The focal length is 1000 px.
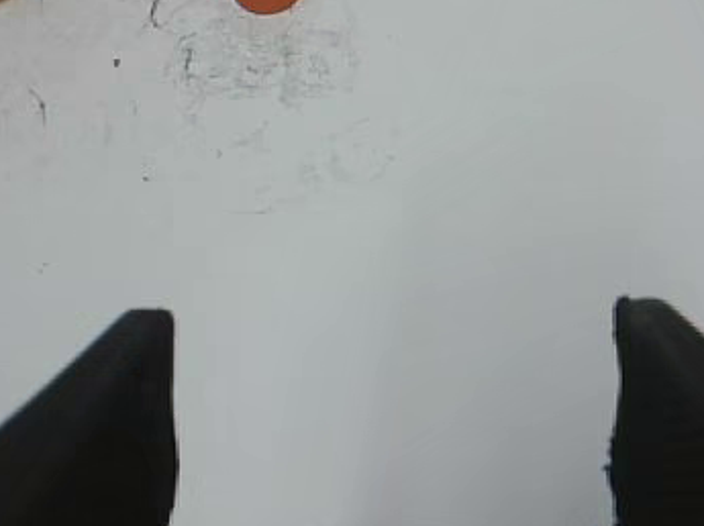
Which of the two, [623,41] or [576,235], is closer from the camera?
[576,235]

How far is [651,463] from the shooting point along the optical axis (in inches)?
4.11

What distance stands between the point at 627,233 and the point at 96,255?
192 millimetres

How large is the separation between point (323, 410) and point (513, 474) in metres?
0.065

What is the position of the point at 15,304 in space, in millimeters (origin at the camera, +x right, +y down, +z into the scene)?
(-117, 14, 360)

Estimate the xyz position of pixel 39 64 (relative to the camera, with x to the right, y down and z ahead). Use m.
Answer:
(-0.126, -0.081, 0.410)

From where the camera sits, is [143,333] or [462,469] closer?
[143,333]

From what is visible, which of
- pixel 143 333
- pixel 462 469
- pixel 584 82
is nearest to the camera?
pixel 143 333

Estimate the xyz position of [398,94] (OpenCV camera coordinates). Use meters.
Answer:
(0.019, -0.067, 0.394)

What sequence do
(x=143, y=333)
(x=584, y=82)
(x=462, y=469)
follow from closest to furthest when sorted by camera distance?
(x=143, y=333) → (x=462, y=469) → (x=584, y=82)

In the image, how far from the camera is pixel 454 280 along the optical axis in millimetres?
356

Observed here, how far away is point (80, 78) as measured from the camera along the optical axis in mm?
405

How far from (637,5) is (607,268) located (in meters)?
0.126

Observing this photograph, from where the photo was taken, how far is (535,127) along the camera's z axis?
38.4cm

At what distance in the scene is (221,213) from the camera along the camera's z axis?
0.374m

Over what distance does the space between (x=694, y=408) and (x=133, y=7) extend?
37.3cm

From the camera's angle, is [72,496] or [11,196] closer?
[72,496]

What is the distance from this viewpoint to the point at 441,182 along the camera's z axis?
37.5 cm

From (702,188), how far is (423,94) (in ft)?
0.371

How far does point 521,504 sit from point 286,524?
74mm

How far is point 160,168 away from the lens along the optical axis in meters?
0.384

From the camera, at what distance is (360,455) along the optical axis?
33.0cm

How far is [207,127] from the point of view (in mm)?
392
